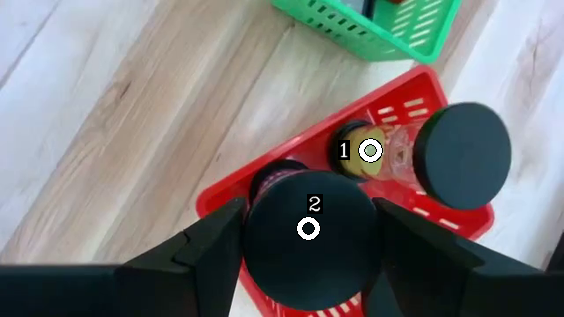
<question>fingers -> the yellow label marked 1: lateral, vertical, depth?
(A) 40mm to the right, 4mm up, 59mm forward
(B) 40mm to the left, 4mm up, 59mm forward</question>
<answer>A</answer>
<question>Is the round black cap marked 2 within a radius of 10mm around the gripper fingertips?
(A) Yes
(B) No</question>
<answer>B</answer>
